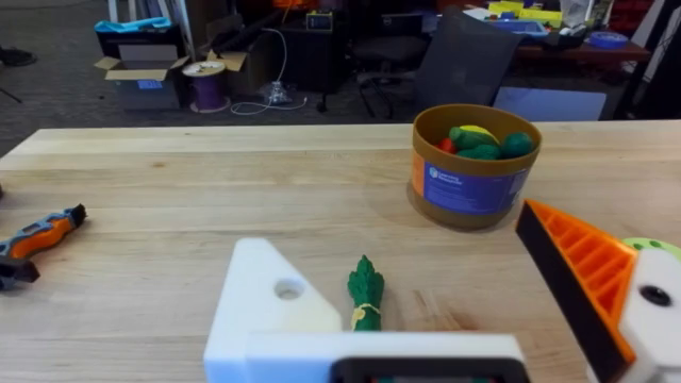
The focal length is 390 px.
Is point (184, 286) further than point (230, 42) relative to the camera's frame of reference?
No

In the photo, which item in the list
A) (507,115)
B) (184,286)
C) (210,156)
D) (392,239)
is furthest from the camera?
(210,156)

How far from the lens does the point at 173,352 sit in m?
0.321

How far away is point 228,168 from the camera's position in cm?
55.1

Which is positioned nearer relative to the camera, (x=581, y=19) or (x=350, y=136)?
(x=350, y=136)

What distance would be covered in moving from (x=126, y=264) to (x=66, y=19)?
20.367 ft

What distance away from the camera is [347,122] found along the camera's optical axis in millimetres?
2691

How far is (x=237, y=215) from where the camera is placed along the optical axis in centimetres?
46.6

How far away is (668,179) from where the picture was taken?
0.521 meters

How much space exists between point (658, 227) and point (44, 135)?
88.2 centimetres

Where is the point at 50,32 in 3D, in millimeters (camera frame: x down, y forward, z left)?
(-1943, 4615, 3420)

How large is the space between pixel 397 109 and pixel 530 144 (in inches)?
99.40

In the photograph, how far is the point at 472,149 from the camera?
1.395 ft

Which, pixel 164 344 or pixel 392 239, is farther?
pixel 392 239

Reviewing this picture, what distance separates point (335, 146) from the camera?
0.604 m

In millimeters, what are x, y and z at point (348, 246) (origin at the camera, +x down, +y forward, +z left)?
(55, 422, -12)

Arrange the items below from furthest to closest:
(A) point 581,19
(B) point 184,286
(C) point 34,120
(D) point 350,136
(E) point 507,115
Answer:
1. (C) point 34,120
2. (A) point 581,19
3. (D) point 350,136
4. (E) point 507,115
5. (B) point 184,286

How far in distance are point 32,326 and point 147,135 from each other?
1.196 ft

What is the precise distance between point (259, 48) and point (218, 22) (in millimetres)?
440

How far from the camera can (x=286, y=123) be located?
2.693 metres

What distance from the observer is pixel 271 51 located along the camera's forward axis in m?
3.243

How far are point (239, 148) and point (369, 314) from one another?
37.2cm

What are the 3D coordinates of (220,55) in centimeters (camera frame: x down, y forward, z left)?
(-108.8, 302.1, 90.9)
